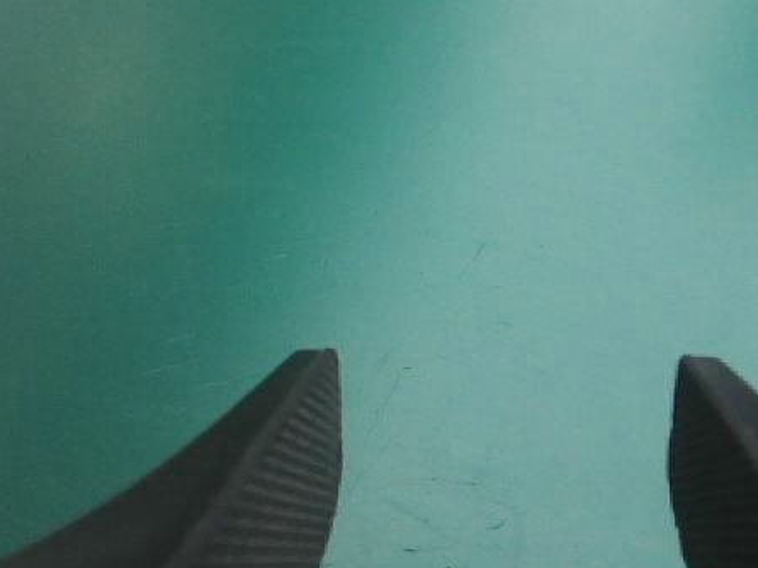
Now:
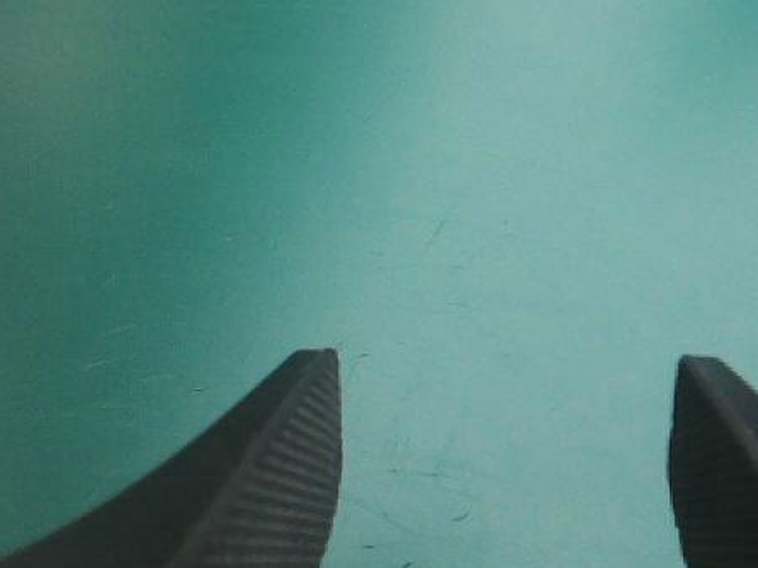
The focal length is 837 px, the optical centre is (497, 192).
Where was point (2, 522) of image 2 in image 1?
[66, 516]
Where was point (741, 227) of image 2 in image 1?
out of view
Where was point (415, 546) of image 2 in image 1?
[454, 553]
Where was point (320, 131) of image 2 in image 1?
[369, 158]
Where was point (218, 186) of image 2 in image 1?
[274, 207]
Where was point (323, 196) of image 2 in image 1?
[371, 218]
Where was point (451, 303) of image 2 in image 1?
[490, 321]
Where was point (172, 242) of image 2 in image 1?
[230, 258]
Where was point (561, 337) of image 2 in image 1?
[596, 356]
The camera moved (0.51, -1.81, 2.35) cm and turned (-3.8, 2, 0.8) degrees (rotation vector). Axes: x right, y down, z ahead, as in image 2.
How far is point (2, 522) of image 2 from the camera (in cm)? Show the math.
Same point in image 1: (66, 516)
Lens distortion: small
With the camera's turn undone = (66, 516) rotated by (3.8, -2, -0.8) degrees = (43, 465)
Parallax in y = 465 - 522 = -57 px
Pixels from centre = 465 - 192 = 273 px
Depth = (focal length * move down - pixels from centre * move ahead) / parallax = (837 * (-1.81) - 273 * 2.35) / (-57) = (-1514.97 - 641.55) / (-57) = -2156.52 / (-57) = 37.8 cm
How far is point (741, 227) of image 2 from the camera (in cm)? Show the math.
Same point in image 1: out of view, so can't triangulate
Depth by eye ~ 49.4 cm
